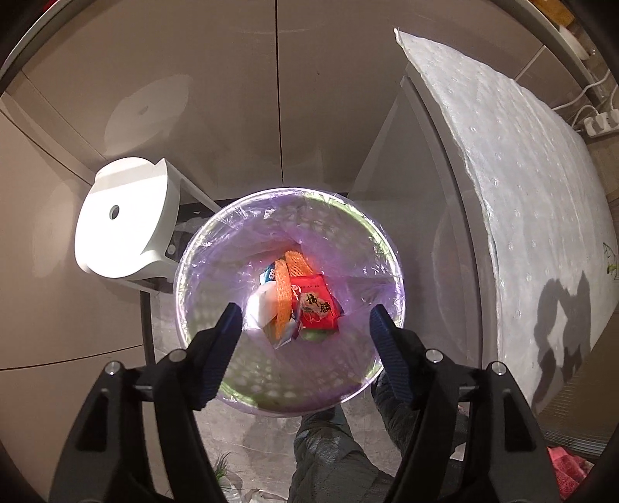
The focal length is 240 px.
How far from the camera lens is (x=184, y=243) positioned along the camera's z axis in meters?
0.822

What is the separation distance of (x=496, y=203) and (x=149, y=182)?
1.795ft

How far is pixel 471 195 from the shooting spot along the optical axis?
12.7 centimetres

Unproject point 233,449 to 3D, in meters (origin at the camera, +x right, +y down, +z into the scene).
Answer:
(-0.283, 0.775, 0.665)

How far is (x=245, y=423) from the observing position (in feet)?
2.296

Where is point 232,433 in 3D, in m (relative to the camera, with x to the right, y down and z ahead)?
(-0.278, 0.697, 0.684)

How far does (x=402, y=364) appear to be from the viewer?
7.4cm

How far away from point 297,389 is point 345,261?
0.183 meters

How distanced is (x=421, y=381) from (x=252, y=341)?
286mm

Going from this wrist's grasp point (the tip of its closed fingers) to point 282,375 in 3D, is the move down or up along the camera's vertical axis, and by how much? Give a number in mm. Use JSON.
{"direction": "down", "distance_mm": 122}

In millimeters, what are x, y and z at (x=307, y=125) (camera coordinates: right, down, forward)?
(5, -262, 445)

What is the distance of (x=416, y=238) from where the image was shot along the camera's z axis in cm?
26.8

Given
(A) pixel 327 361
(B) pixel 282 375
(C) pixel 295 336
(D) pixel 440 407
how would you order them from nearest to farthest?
1. (D) pixel 440 407
2. (B) pixel 282 375
3. (A) pixel 327 361
4. (C) pixel 295 336

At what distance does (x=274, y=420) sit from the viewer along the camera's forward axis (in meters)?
0.711

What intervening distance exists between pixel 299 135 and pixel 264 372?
459 millimetres

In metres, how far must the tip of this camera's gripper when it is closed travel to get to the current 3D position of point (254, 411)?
0.178

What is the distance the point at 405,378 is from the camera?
7.0 centimetres

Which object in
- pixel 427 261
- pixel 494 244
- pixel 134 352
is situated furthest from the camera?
pixel 134 352

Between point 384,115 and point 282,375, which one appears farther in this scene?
point 384,115

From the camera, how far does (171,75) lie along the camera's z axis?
257 mm

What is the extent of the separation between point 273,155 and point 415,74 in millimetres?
439

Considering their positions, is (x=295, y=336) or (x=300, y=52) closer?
(x=300, y=52)

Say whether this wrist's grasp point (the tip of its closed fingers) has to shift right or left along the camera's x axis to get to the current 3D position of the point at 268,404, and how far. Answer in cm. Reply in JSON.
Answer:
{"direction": "left", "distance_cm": 4.2}

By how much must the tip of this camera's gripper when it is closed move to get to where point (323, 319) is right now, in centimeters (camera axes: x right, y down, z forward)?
(3.1, 8.1, 26.8)

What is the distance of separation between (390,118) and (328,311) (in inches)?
12.81

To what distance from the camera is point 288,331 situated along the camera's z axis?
383 millimetres

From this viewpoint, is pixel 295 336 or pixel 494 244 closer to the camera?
pixel 494 244
